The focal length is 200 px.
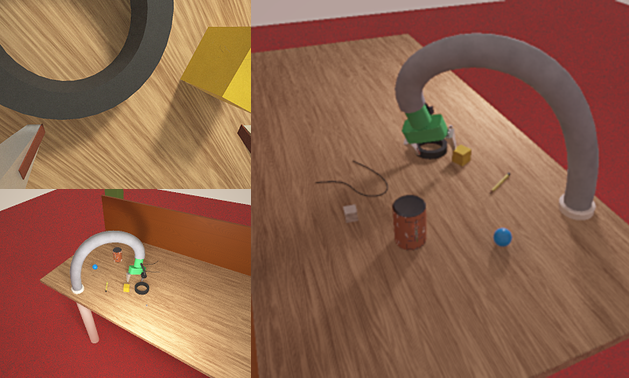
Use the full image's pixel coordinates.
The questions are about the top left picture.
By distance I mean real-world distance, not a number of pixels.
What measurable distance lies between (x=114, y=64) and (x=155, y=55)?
0.026m

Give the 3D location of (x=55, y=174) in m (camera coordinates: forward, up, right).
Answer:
(0.136, -0.055, -0.048)

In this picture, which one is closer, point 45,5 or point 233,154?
point 45,5

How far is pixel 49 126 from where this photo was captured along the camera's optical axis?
0.408 feet

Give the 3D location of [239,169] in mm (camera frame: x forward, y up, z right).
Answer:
(199, -75, 114)

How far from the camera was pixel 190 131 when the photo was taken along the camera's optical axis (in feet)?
0.535

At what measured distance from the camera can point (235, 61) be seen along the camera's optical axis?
108mm

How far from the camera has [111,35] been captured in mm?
119

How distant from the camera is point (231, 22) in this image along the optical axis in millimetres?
143

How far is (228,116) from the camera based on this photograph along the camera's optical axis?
0.172 m

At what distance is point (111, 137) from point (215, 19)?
11.0 centimetres

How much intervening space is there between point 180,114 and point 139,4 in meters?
0.087

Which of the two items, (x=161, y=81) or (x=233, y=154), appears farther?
(x=233, y=154)

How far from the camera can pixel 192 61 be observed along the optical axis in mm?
139

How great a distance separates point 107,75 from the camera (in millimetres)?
110

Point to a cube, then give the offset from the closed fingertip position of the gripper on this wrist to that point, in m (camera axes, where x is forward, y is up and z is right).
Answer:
[241, 67], offset (0.000, 0.032, 0.052)

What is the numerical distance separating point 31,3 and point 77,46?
3.1 centimetres

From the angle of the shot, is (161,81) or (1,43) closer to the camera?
(1,43)
